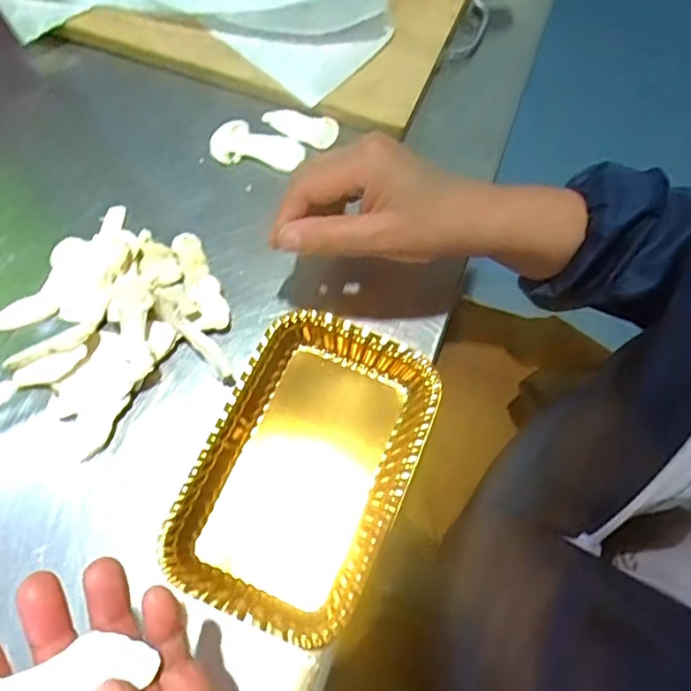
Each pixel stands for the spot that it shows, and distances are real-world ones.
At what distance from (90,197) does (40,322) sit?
11.1 cm

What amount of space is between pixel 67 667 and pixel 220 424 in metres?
0.172

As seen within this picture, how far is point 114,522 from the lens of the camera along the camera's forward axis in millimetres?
391

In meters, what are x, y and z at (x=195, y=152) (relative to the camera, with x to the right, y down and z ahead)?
(-0.123, -0.159, 0.497)

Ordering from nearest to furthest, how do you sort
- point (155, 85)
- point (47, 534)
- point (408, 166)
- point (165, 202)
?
point (408, 166), point (47, 534), point (165, 202), point (155, 85)

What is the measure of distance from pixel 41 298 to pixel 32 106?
7.49 inches

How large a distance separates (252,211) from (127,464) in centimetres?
21.3

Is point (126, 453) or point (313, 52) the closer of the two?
point (126, 453)

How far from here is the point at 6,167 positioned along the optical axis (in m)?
0.491

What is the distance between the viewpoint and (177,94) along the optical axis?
1.730 ft

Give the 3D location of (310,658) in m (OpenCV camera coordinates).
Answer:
(-0.020, 0.182, 0.351)

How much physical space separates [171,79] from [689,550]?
527 mm

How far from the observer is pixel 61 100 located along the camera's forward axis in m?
0.516

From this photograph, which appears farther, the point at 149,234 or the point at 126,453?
the point at 149,234

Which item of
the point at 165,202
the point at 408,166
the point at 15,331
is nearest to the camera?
the point at 408,166

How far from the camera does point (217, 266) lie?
0.452 m

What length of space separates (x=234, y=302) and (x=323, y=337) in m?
0.074

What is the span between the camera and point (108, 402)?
0.400 meters

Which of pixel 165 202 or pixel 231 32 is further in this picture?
pixel 231 32

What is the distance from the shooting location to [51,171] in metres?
0.486

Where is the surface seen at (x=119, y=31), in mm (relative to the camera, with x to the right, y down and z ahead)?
(-200, -279, 535)

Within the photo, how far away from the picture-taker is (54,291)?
438 mm

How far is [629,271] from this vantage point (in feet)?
1.211
